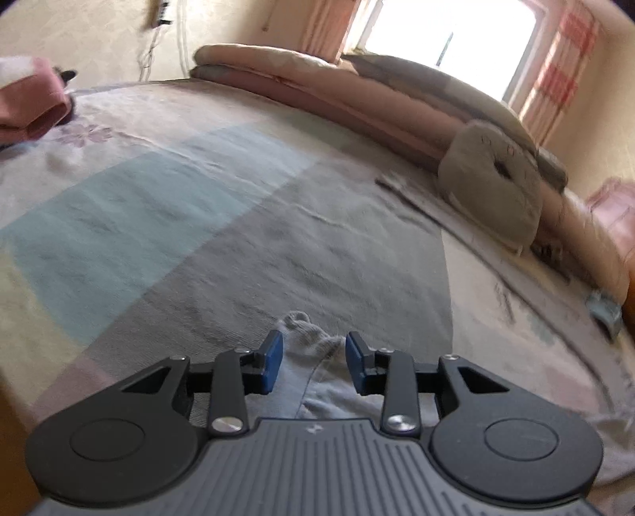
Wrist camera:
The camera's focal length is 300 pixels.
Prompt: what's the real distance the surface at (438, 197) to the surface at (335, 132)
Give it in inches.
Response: About 12.3 inches

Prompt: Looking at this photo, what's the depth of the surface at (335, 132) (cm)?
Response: About 70.5 centimeters

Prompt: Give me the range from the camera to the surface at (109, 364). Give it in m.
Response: About 0.132 meters

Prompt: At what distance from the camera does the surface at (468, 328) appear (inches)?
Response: About 10.7 inches

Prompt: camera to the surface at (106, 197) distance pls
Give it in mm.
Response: About 230 millimeters

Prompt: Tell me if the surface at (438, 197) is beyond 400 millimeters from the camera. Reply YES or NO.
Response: YES

